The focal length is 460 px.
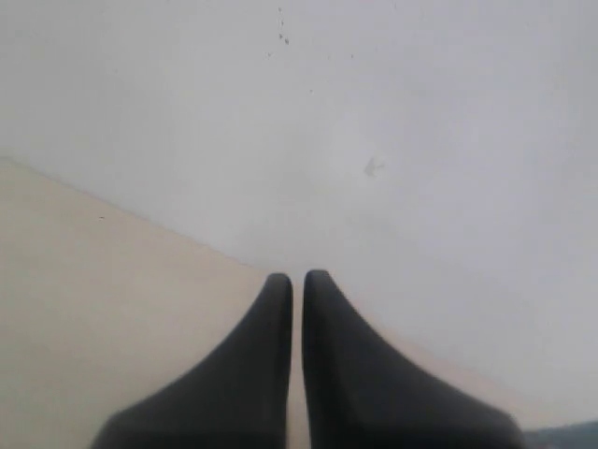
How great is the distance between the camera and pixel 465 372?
0.785m

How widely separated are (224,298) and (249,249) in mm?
115

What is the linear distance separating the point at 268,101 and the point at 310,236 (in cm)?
21.1

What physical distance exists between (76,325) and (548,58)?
2.113 ft

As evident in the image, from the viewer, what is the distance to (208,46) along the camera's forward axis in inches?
22.77

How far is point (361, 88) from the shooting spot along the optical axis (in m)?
0.615

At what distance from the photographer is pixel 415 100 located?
0.627 m

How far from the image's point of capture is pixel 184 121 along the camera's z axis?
2.008 ft

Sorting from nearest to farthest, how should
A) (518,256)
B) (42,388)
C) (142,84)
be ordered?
1. (42,388)
2. (142,84)
3. (518,256)

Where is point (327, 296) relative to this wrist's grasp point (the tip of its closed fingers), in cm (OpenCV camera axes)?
(0.5, -1.2, -2.0)

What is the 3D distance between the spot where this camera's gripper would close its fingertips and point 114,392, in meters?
0.322

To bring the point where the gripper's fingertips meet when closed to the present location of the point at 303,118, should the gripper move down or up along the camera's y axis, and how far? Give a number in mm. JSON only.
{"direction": "up", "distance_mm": 148}

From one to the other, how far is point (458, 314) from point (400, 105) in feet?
1.220

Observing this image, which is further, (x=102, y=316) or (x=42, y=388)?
(x=102, y=316)

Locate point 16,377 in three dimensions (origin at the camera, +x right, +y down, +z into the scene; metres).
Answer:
(-0.206, 0.128, 0.342)

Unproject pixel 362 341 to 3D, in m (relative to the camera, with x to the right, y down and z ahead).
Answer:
(0.011, 0.024, 0.081)

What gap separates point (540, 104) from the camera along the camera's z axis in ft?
2.105

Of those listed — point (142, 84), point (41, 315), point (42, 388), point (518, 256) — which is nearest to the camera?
point (42, 388)

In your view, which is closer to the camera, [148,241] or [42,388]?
[42,388]

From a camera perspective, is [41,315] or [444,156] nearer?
[41,315]

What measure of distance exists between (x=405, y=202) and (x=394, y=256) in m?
0.092

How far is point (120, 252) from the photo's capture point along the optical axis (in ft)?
1.855

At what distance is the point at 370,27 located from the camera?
58.6 cm

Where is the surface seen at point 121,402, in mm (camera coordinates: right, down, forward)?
(-140, 159, 372)

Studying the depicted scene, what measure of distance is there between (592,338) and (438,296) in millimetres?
306

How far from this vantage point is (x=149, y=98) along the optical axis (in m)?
0.597

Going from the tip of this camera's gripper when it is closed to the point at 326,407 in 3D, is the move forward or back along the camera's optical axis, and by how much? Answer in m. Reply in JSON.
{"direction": "back", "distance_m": 0.052}
